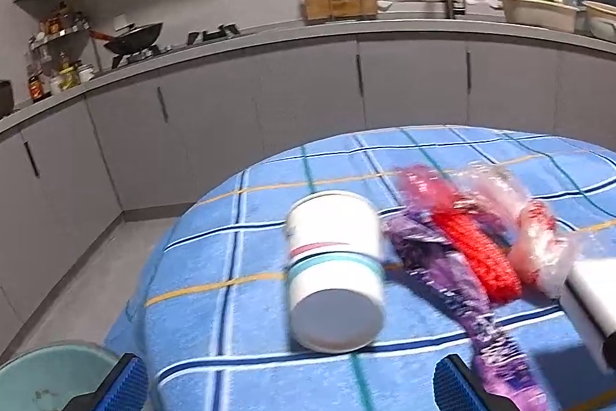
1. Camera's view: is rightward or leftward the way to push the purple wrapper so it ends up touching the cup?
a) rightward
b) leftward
b
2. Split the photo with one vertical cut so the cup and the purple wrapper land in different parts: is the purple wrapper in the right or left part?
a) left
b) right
b
